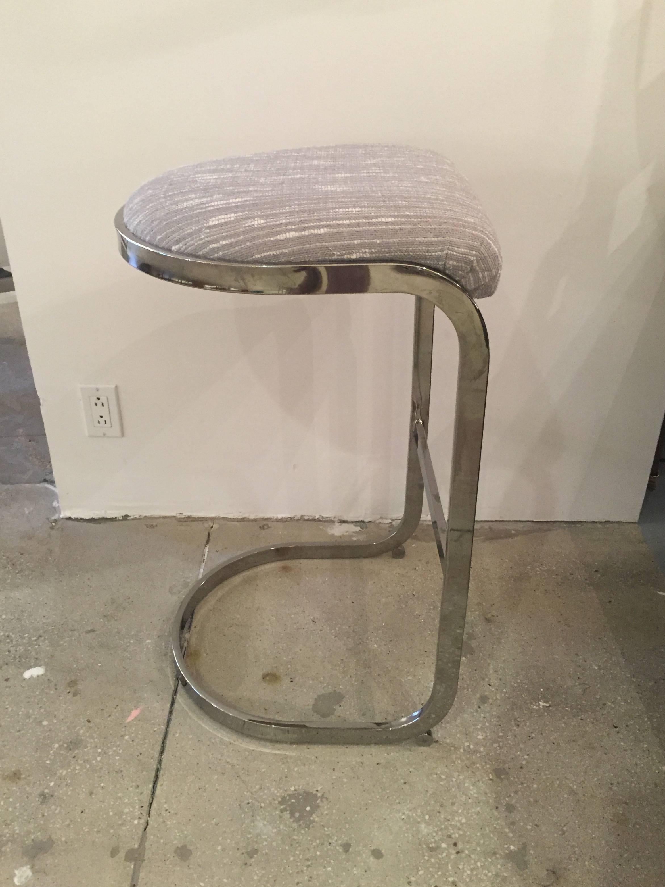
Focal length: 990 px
who is bigger, the upholstered seat cushion located at (x=324, y=211) or the chrome bar stool located at (x=341, y=255)?
(1) the chrome bar stool (2) the upholstered seat cushion
-> 1
Check whether the width of the chrome bar stool located at (x=341, y=255) is under 1.2 metres.
(1) Yes (2) No
-> 1
Compute the depth of the upholstered seat cushion located at (x=324, y=211) in camera coordinates.
(1) 0.73 metres (2) 1.27 metres
-> 2
How far from the camera would you say the chrome bar stool located at (x=341, y=255) is?
(1) 2.58 metres (2) 5.25 metres (3) 1.27 metres
-> 3
